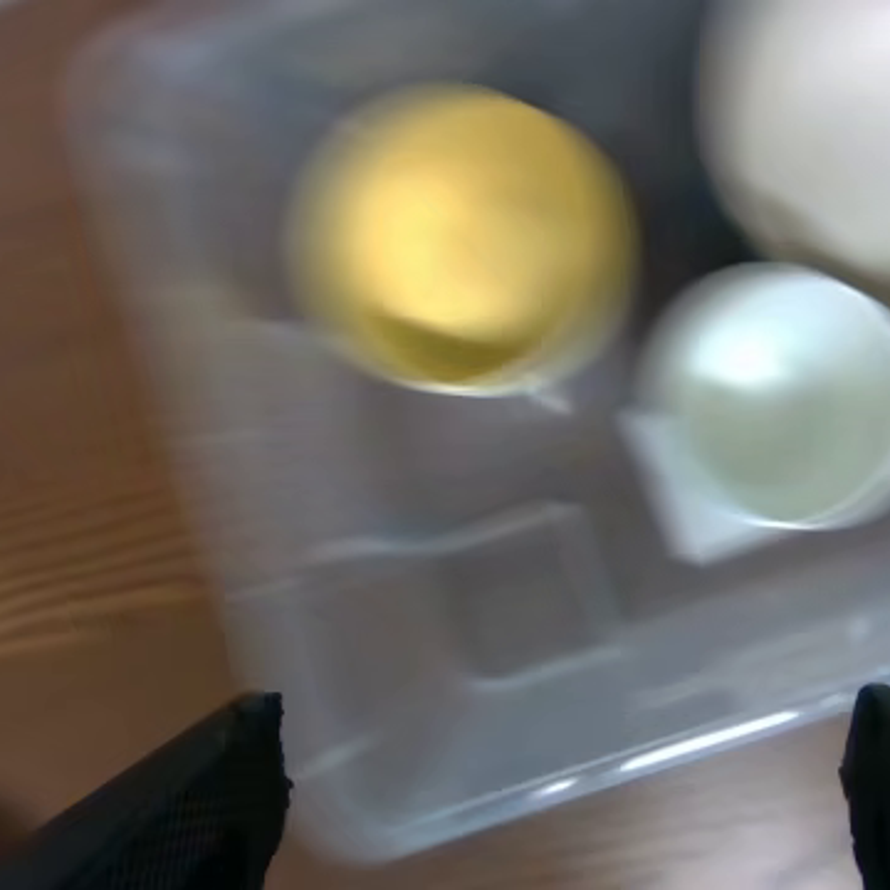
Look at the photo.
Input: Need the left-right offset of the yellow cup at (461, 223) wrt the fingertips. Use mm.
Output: 39 mm to the left
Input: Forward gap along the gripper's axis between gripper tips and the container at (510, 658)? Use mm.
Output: around 223 mm
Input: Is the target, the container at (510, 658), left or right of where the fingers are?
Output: left
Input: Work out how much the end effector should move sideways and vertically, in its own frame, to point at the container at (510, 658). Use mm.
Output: 17 mm to the left; 183 mm down
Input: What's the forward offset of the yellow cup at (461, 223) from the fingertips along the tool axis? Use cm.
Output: around 29.9 cm
